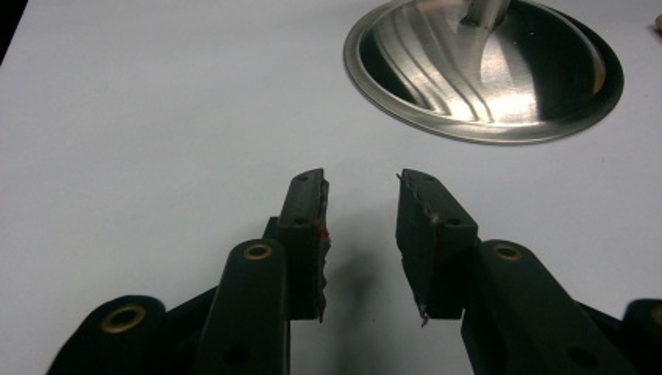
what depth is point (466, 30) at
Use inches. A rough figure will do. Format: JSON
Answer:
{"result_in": 7}
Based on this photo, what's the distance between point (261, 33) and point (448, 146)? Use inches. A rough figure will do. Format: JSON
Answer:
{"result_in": 6}
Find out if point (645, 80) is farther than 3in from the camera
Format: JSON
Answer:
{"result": true}
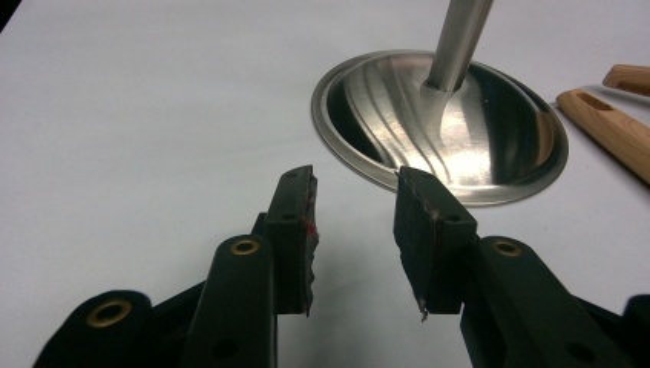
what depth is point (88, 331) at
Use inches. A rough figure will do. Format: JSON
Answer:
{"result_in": 2}
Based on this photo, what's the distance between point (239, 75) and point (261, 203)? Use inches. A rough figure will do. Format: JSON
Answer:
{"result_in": 4}
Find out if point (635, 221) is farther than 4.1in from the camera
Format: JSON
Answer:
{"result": true}
